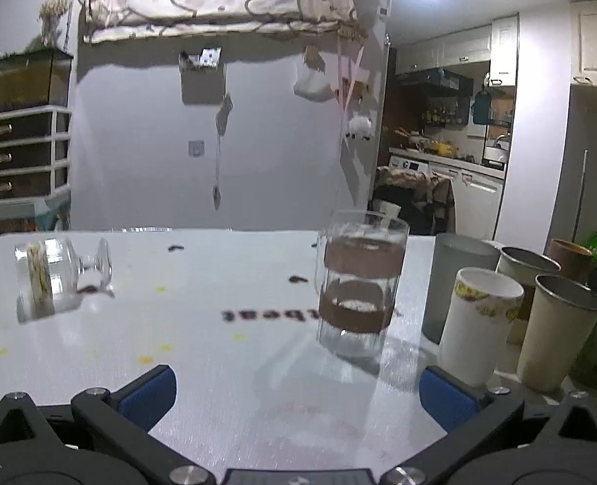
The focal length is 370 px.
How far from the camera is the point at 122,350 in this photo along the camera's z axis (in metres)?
0.297

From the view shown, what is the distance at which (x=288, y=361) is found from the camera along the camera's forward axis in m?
0.314

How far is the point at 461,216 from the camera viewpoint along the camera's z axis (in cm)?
227.7

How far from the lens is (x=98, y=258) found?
1.315ft

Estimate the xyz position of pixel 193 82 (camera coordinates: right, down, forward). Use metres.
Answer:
(-0.337, -0.530, 1.098)

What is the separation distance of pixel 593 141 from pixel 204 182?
1.936 m

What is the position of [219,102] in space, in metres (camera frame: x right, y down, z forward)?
(-0.258, -0.467, 1.139)

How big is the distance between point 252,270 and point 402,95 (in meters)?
3.339

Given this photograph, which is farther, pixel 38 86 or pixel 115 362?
pixel 38 86

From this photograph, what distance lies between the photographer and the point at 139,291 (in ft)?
1.356

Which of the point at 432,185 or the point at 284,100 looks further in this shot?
the point at 432,185

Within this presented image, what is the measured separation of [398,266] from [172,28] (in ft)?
3.573

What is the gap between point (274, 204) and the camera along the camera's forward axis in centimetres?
128.5

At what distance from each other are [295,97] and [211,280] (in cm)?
90.6

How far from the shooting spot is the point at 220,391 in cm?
26.4

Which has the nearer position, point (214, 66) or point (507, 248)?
point (507, 248)

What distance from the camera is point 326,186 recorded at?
130.6cm

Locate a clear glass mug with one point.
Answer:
(47, 275)

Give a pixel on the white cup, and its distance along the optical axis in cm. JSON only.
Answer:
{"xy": [479, 324], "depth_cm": 26.1}

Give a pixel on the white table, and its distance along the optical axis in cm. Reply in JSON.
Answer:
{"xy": [209, 352], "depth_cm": 31.4}
